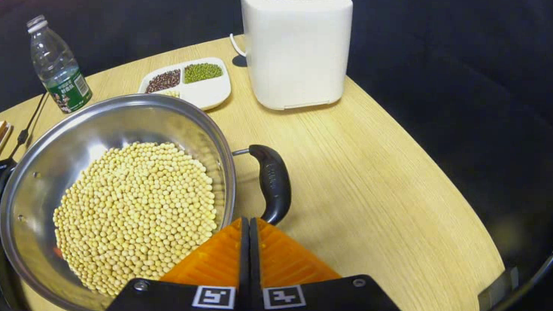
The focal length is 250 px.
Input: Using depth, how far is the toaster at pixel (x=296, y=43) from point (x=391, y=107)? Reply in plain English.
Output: Estimated: 59.4 cm.
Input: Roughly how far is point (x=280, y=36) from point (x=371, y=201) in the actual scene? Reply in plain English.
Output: About 20.0 cm.
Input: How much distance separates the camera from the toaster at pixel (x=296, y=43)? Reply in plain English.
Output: Somewhere near 21.6 cm.
